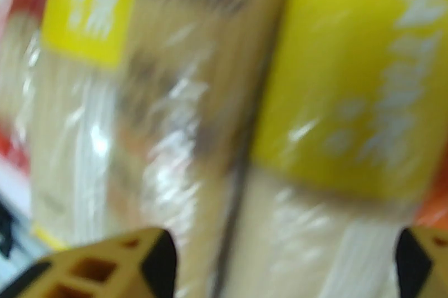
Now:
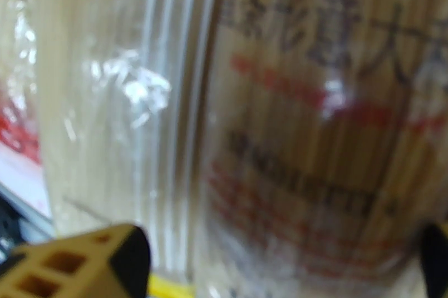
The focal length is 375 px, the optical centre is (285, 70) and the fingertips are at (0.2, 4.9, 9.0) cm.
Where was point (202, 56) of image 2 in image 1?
[109, 126]
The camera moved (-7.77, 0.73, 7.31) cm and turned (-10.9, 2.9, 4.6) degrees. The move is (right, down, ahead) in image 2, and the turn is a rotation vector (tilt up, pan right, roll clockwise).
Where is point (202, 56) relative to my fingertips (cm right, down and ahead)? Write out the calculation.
Same point in image 1: (109, 126)
Lens distortion: too large to triangulate
Estimated depth ≈ 10.6 cm
Right of the camera = (x − centre x) × depth ÷ focal length = (202 − 285) × 10.6 ÷ 375 = -2.3 cm
Down from the camera = (y − centre y) × depth ÷ focal length = (56 − 70) × 10.6 ÷ 375 = -0.4 cm
From the fingertips = (right, down, depth) − fingertips = (-2.3, -0.4, 10.6) − (0.2, 4.9, 9.0) = (-2.5, -5.3, 1.6) cm
Between the fingers? no
